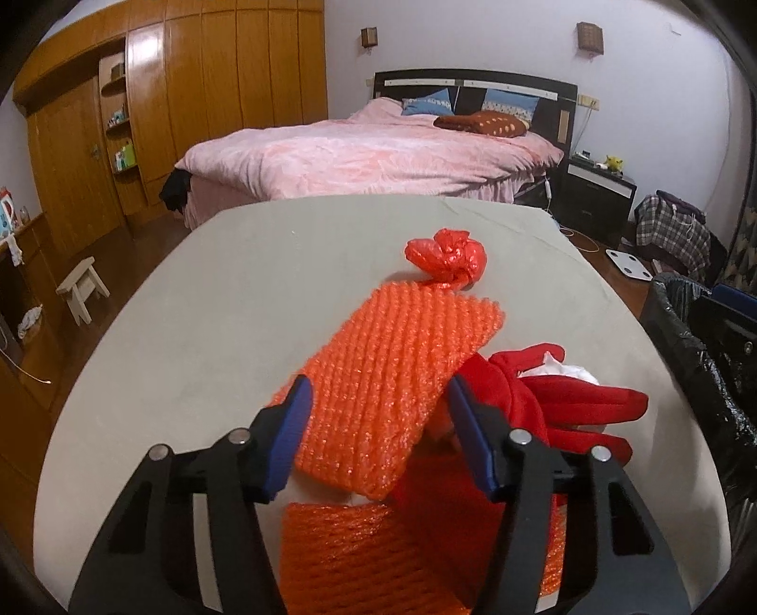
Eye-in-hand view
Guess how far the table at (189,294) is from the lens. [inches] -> Roughly 10.1 in.
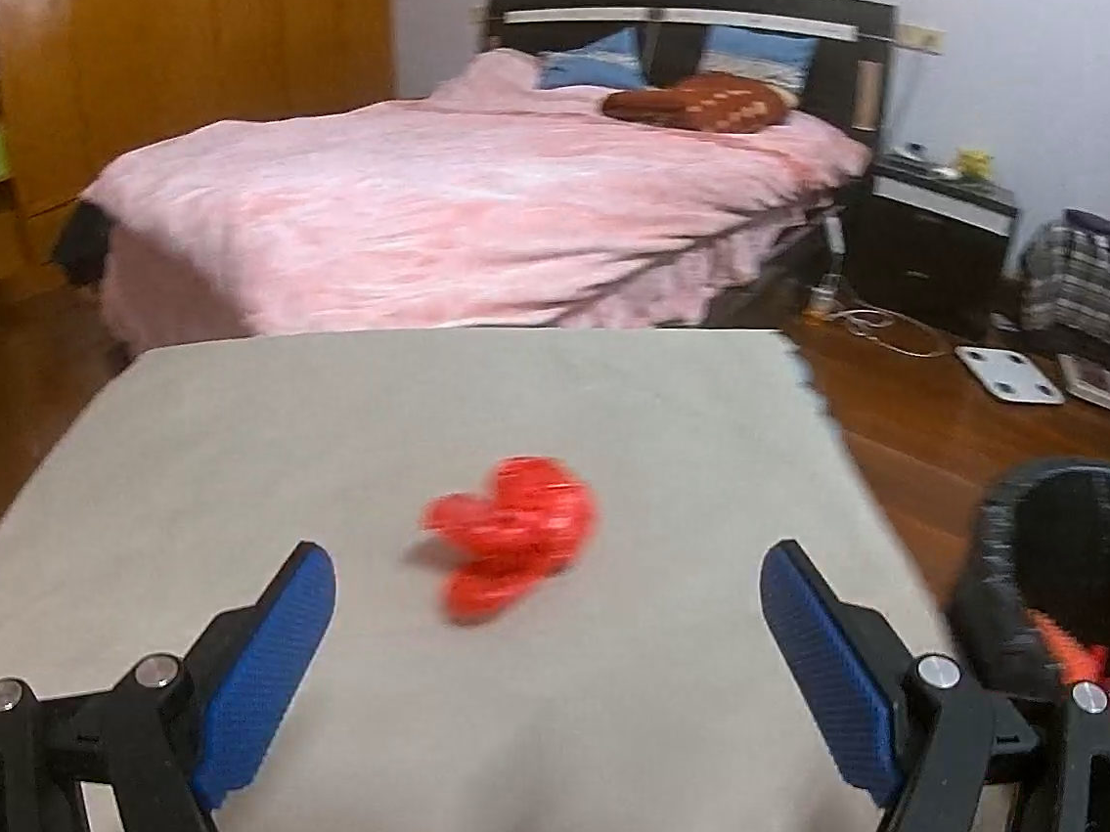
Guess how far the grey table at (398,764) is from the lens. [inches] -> Roughly 7.6 in.
